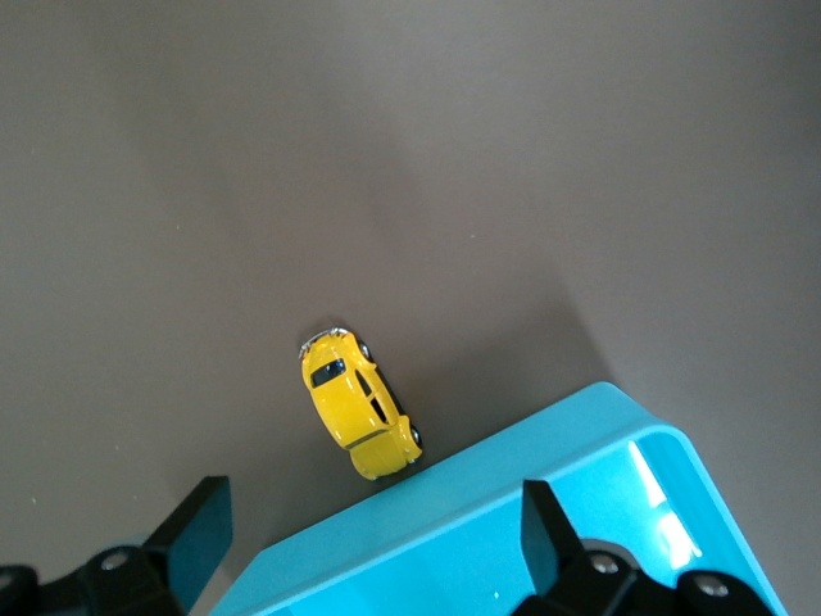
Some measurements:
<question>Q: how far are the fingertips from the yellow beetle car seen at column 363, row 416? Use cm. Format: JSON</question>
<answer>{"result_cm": 15.7}</answer>
